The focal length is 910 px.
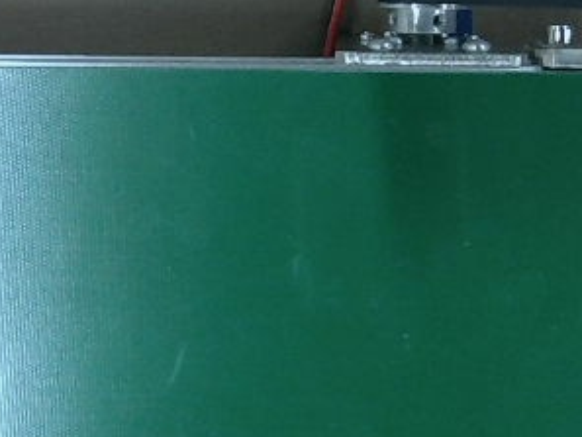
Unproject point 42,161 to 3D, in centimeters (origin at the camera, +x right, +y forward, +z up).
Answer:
(-6.3, 23.3, 1.5)

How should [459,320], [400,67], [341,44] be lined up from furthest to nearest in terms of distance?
[341,44]
[459,320]
[400,67]

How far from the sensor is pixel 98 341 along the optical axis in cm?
24.6

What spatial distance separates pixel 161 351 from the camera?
0.808ft

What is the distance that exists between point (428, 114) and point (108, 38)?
4.56 inches

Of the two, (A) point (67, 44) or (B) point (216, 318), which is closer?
(B) point (216, 318)

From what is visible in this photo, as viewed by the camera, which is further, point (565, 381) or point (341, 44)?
point (341, 44)

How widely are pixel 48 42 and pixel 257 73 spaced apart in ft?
0.315

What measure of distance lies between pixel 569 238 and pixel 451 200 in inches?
1.29

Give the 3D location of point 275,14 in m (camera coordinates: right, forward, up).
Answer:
(-0.005, 0.286, 0.065)

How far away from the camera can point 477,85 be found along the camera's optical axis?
224 millimetres

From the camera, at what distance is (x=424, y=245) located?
236 mm

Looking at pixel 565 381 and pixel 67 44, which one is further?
pixel 67 44

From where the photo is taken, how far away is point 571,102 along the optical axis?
22.4cm

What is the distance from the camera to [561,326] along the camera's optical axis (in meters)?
0.241

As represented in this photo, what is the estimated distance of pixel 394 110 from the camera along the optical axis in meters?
0.227

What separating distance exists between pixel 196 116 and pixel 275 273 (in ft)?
0.150

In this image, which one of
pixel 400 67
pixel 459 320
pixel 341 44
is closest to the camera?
pixel 400 67

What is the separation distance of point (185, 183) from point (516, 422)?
111mm

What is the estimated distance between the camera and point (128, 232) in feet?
0.781

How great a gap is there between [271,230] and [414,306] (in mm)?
43

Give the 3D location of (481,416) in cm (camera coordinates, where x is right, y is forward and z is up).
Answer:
(5.2, 24.8, -5.4)

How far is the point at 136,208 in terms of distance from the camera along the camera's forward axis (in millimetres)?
236
